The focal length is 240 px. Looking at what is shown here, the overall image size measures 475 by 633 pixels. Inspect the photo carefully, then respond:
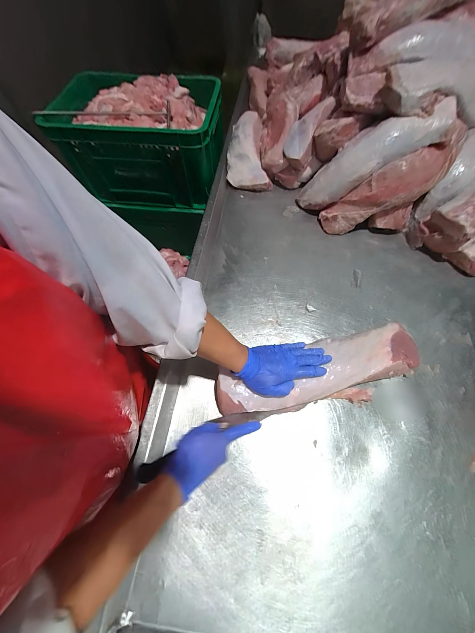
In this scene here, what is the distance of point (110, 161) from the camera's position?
77.7cm

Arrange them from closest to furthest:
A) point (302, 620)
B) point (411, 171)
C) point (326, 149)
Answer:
1. point (302, 620)
2. point (411, 171)
3. point (326, 149)

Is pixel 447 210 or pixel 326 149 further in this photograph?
pixel 326 149

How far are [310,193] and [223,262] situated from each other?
1.154 ft

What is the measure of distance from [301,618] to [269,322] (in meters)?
0.496

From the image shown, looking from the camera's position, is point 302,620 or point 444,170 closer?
point 302,620

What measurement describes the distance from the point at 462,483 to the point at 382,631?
0.877 ft

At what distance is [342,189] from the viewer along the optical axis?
69.3 centimetres

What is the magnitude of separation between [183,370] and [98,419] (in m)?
0.262

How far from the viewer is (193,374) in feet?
1.720

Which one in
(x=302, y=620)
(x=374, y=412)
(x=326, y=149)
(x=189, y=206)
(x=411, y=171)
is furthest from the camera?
(x=189, y=206)

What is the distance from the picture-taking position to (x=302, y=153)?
0.715 metres

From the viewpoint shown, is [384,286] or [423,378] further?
[384,286]

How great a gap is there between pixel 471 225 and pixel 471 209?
3.9 cm

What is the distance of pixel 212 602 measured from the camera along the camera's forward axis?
36.1 cm

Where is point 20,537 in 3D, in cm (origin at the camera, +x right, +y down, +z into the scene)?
(-14.9, 15.2, 16.4)

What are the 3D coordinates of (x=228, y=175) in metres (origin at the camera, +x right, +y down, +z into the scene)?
(-0.030, -0.491, 0.825)

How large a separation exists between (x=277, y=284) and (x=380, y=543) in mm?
544

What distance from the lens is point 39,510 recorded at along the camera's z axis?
0.178 m

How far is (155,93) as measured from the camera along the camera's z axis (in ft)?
2.554

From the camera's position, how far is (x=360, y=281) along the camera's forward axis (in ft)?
2.136

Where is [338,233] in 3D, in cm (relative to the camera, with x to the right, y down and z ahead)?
(31.4, -25.9, 73.7)

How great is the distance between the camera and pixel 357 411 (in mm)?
496
